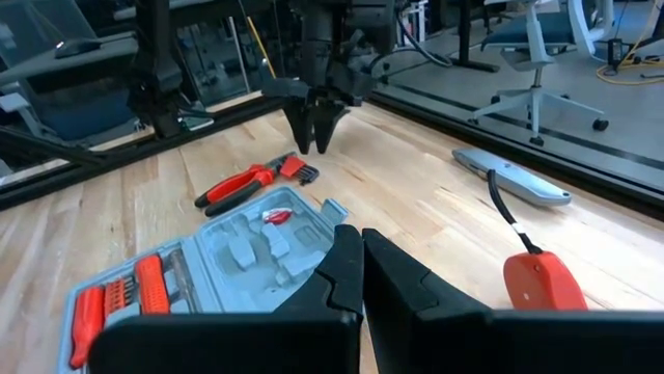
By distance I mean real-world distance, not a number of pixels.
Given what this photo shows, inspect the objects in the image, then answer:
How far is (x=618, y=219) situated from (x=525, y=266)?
0.168m

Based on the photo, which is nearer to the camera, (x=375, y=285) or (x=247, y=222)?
(x=375, y=285)

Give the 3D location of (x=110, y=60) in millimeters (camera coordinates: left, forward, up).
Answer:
(590, 887, 335)

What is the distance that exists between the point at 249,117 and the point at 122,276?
17.17 inches

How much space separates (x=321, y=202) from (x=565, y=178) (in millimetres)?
278

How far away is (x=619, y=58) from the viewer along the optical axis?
8.138 feet

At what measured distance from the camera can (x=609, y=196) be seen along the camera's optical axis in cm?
33.3

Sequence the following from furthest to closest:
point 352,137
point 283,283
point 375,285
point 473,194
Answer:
point 352,137, point 473,194, point 283,283, point 375,285

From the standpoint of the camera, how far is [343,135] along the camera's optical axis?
0.569 metres

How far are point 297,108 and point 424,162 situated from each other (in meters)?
0.192

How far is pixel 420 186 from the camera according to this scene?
0.414m

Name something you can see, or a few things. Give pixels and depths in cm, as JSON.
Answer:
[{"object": "case", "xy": [208, 259], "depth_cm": 34.6}]

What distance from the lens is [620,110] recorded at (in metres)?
1.968

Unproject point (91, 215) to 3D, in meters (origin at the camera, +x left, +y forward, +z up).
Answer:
(0.360, 0.499, -0.043)

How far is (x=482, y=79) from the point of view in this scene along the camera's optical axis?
8.839 feet

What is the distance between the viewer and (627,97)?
6.835 feet

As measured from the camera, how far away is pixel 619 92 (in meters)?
2.151

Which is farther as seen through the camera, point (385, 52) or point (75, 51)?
point (75, 51)
